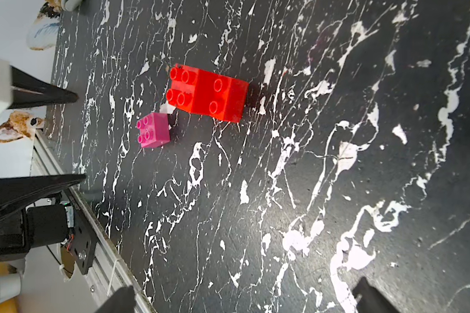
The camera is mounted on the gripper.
### The red lego at x=205, y=93 and the magenta brick: which one is nearer to the camera?
red lego

### How long is it, the red lego at x=205, y=93 (centimetres)? Digits only.
6.0

